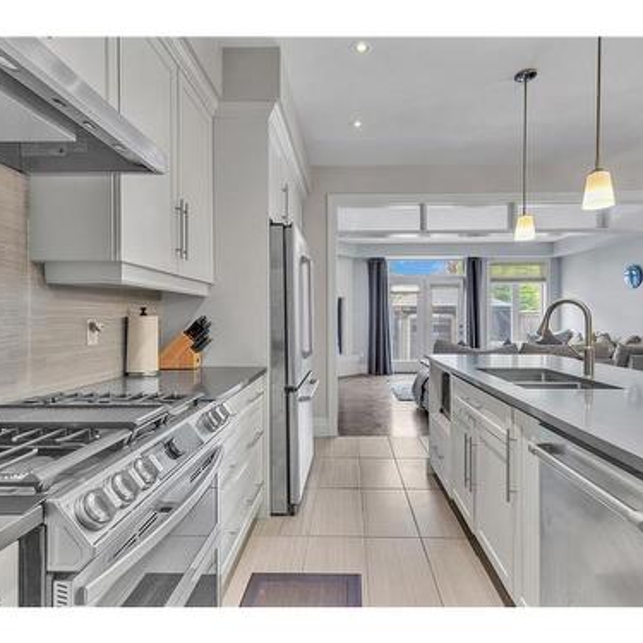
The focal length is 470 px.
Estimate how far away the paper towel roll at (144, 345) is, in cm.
238.5
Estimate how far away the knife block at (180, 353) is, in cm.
265.6
